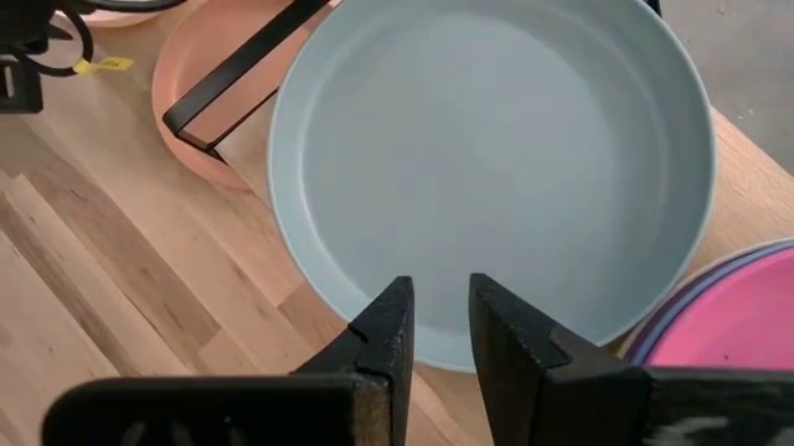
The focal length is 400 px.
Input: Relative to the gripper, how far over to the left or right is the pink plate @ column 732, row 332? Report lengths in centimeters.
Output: Right by 11.9 cm
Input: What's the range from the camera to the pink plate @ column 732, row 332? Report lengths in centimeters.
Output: 15.8 cm
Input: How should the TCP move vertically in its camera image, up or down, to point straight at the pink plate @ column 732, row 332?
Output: Down
